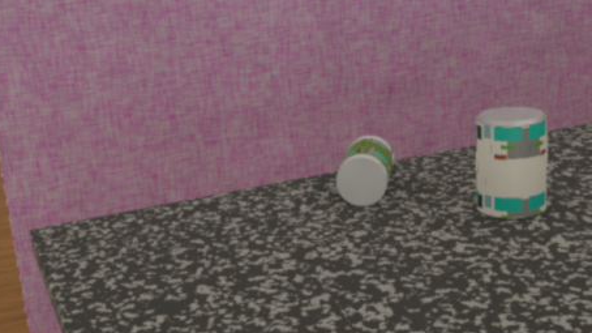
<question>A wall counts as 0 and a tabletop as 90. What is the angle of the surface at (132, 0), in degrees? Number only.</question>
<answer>0</answer>
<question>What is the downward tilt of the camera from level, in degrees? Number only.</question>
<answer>16</answer>
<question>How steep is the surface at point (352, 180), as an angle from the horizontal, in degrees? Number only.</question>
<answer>90</answer>
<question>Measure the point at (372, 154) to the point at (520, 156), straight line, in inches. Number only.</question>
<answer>7</answer>
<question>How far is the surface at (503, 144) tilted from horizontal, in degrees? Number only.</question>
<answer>90</answer>
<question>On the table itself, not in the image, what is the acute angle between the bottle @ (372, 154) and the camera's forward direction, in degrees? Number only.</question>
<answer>12</answer>
